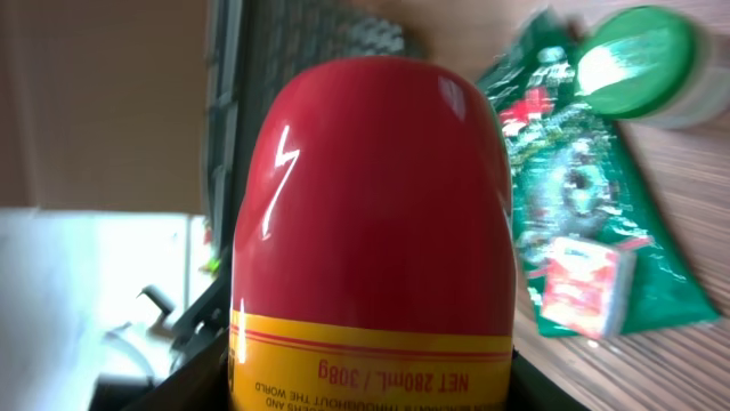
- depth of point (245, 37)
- around 16.6 in
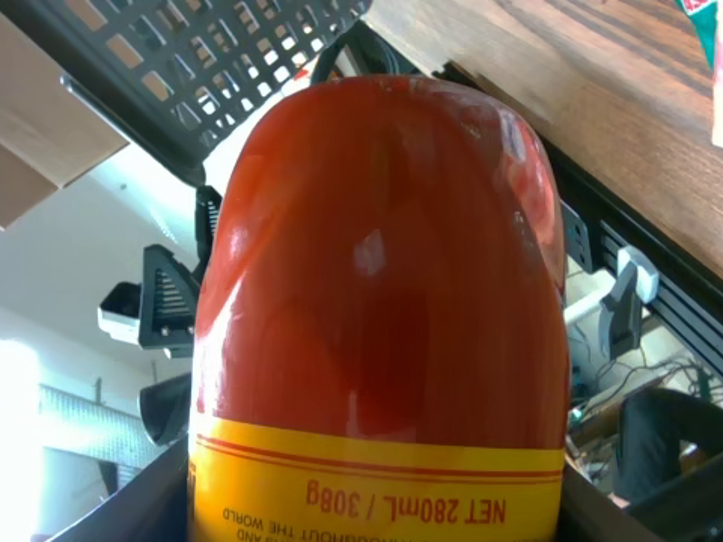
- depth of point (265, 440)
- around 2.5 in
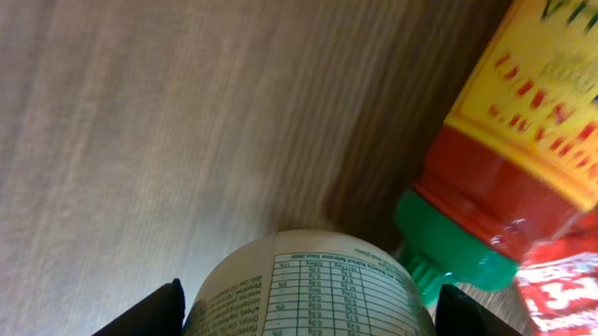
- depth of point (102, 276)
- around 6.0 in
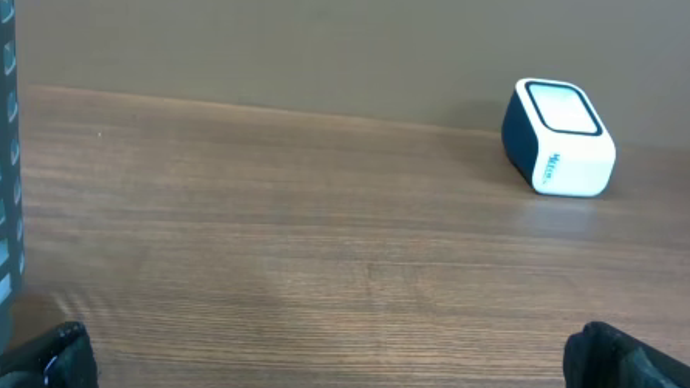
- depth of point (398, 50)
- around 23.3 in
